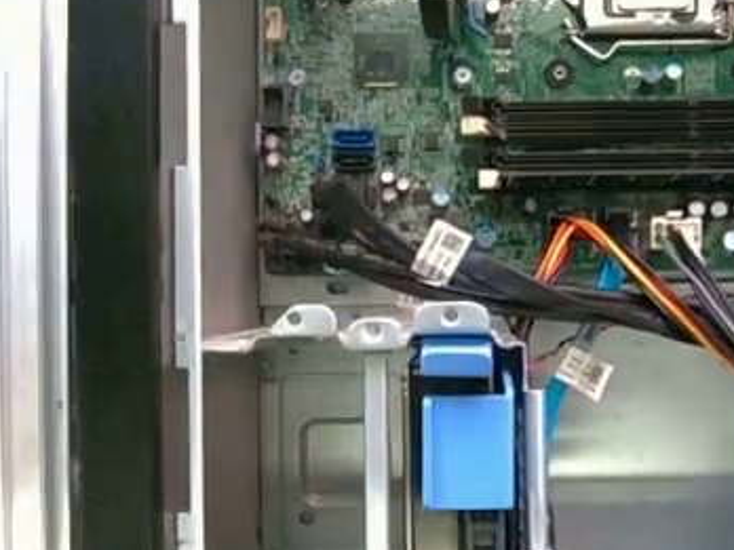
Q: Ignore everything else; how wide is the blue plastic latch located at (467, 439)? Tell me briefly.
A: Close to 0.8 inches.
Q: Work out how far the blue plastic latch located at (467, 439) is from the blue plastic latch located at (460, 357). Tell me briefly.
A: About 0.8 inches apart.
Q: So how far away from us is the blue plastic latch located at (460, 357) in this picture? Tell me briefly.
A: About 7.4 inches from the camera.
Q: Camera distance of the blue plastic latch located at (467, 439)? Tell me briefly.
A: 7.6 inches from the camera.
